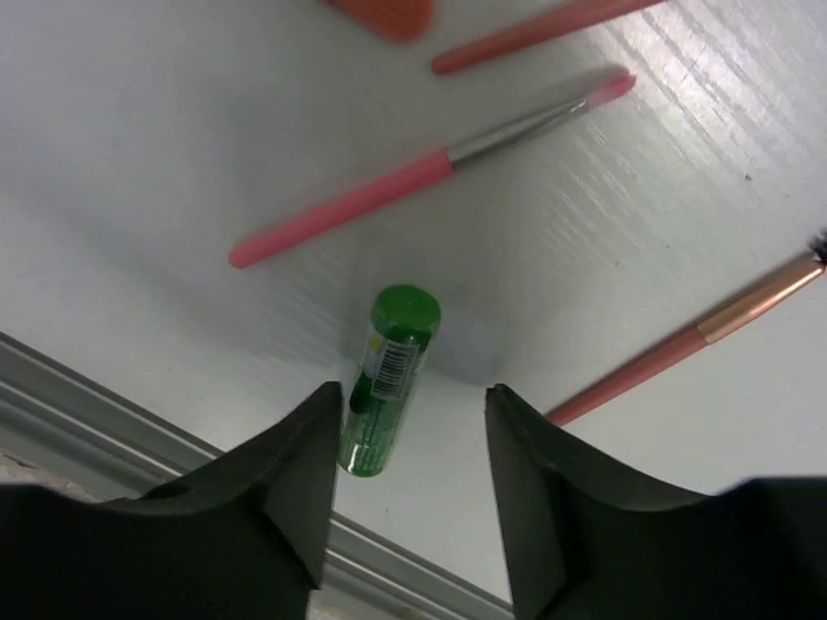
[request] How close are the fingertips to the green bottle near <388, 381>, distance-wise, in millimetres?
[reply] 12 mm
